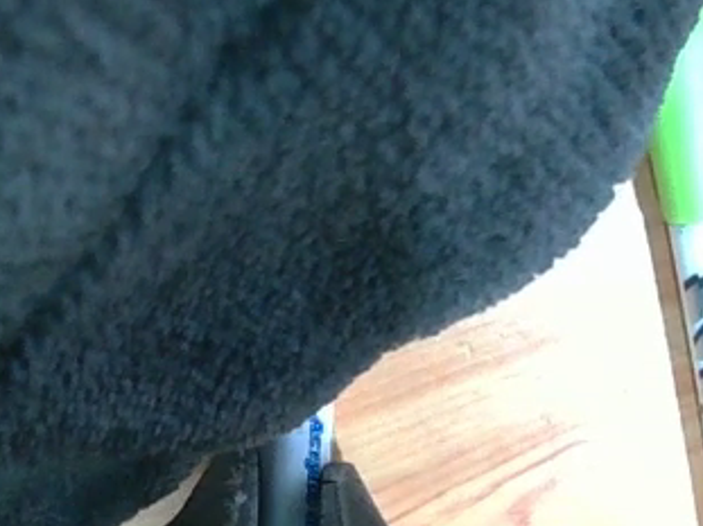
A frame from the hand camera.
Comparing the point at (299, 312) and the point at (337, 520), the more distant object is the point at (337, 520).
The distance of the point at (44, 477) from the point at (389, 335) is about 3.2 cm.
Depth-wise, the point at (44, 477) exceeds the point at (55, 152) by 2.7 cm.
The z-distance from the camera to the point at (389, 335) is 7.7 cm.
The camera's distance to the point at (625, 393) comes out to 14.9 cm.
